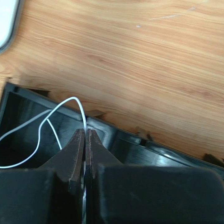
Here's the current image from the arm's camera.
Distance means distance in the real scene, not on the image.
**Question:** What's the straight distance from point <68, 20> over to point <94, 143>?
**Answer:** 24.0 centimeters

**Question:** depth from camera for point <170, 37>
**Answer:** 27.5 centimeters

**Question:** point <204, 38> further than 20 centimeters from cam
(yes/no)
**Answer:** Yes

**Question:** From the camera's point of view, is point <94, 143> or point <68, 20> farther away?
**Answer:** Point <68, 20>

